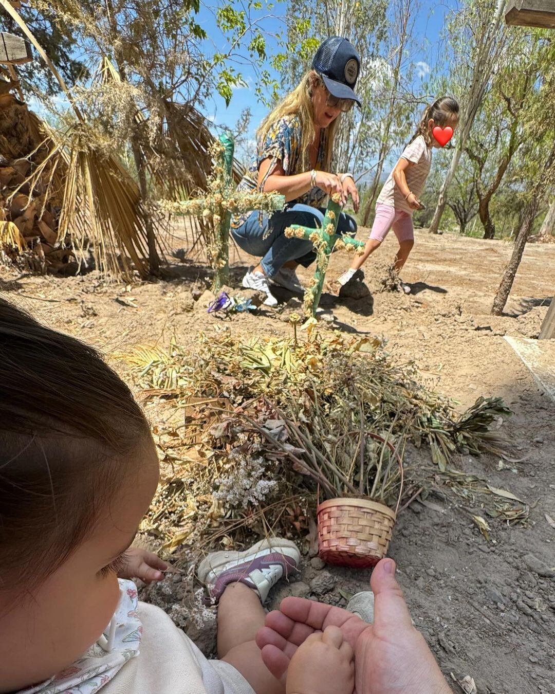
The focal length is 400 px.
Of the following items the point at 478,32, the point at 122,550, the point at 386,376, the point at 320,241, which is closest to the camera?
the point at 122,550

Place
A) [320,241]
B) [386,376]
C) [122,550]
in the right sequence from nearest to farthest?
[122,550] → [386,376] → [320,241]

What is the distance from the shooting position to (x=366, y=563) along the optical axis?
126 cm

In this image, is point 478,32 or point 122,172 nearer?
point 122,172

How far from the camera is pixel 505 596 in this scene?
4.06 ft

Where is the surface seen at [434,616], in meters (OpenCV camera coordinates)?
(0.46, 0.78, 1.17)

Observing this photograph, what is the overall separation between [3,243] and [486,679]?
4.06 metres

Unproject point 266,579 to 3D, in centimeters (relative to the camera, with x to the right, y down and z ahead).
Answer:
(-3, 72, 124)

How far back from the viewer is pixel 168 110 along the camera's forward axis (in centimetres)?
334

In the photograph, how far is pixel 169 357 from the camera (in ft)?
7.64

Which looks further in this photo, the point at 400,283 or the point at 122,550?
the point at 400,283

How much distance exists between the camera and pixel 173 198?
11.8ft

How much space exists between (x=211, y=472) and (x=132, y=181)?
9.46 feet

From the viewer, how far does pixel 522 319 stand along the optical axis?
3.52m

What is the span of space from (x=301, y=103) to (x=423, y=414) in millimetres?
2156

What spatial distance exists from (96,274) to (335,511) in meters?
3.30

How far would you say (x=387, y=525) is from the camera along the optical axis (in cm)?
124

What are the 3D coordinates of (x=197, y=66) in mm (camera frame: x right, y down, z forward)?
(-651, -2270, 3256)

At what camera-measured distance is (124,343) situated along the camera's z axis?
2.59 metres

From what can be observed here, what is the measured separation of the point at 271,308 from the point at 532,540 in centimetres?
222

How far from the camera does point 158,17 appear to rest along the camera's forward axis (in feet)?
10.4

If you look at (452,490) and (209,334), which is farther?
(209,334)

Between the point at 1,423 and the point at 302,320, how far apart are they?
8.54 ft
